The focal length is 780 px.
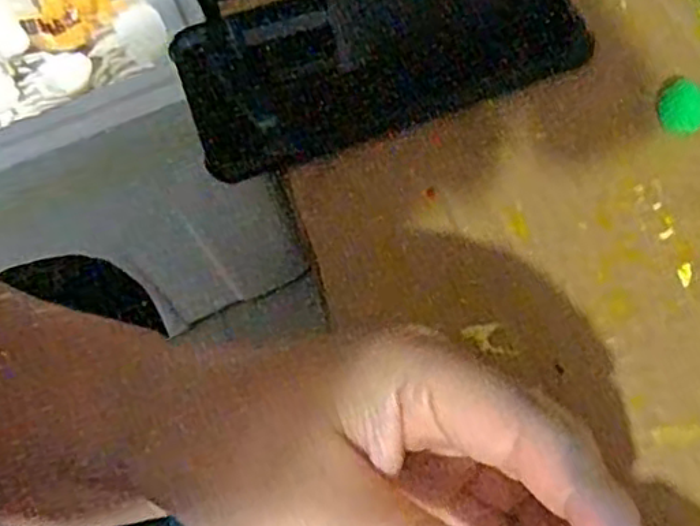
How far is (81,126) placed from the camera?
586mm

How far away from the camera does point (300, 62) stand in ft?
1.055

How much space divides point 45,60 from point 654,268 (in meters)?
0.813

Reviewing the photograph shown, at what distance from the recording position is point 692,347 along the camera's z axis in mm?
258

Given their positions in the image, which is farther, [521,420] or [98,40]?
[98,40]

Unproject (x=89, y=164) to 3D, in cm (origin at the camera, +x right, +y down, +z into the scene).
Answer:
(-18.3, -7.1, 59.5)

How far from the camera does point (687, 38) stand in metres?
0.320

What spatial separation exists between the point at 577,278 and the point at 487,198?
0.153 ft

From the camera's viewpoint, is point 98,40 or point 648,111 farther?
point 98,40

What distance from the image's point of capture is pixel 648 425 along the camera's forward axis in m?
0.248

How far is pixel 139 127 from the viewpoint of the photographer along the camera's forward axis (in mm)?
592

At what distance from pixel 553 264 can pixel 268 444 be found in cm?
13.6

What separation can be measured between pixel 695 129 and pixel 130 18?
74.5 centimetres

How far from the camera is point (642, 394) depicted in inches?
9.96

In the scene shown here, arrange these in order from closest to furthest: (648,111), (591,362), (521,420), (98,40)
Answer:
(521,420) < (591,362) < (648,111) < (98,40)

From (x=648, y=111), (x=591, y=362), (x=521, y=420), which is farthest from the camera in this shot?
(x=648, y=111)

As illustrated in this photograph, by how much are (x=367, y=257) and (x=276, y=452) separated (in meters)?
0.117

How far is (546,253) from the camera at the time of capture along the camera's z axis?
28.2 centimetres

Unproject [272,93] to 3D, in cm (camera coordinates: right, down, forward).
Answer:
(-3.0, -6.8, 31.9)

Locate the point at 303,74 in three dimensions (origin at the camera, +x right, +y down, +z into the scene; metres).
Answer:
(-0.018, -0.076, 0.320)

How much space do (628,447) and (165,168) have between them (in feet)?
1.460

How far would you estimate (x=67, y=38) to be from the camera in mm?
906
